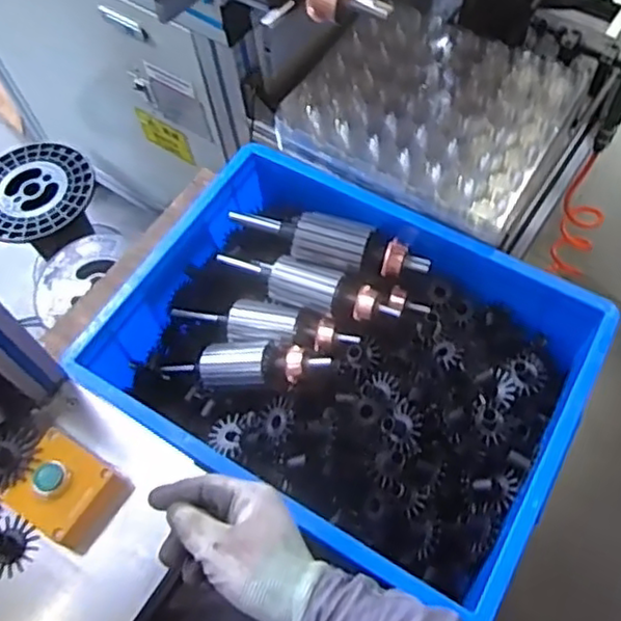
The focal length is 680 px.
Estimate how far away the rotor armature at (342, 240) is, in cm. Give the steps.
Edges: (229, 215), (431, 265)
Real span ≈ 23.3 cm
Apparent span = sqrt((431 - 229)^2 + (265 - 215)^2) = 208 px
Depth = focal length * real span / apparent span = 680 * 23.3 / 208 = 76.2 cm
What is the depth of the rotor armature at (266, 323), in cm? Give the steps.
Edges: (170, 315), (360, 337)
Real span ≈ 22.2 cm
Apparent span = sqrt((360 - 170)^2 + (337 - 315)^2) = 191 px
Depth = focal length * real span / apparent span = 680 * 22.2 / 191 = 79.0 cm
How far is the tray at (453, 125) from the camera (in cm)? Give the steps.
Edges: (322, 58), (546, 157)
Real span ≈ 29.9 cm
Apparent span = sqrt((546 - 322)^2 + (157 - 58)^2) = 245 px
Depth = focal length * real span / apparent span = 680 * 29.9 / 245 = 83.0 cm
